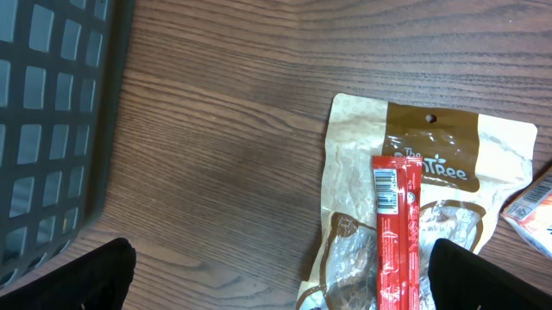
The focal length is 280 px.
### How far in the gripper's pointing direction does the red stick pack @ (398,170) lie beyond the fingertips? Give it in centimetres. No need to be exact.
Roughly 11 centimetres ahead of the tips.

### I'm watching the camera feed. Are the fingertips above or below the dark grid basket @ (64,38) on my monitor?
In the image, the fingertips are below the dark grid basket @ (64,38).

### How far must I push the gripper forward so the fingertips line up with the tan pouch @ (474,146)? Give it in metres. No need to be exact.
About 0.12 metres, forward only.

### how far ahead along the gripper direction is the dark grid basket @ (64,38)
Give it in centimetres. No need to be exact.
13 centimetres along the approach axis.

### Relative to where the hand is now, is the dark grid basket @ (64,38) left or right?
left

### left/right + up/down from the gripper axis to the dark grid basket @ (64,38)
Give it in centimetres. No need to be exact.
Go 14 centimetres to the left and 6 centimetres up.

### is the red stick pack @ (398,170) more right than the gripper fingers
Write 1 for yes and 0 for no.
1

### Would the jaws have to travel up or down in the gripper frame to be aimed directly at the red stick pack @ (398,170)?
In the tool frame, pointing straight at the red stick pack @ (398,170) requires the gripper to move down.

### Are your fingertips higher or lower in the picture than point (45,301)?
The fingertips are higher in the picture.

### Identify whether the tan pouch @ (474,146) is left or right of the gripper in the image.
Right!

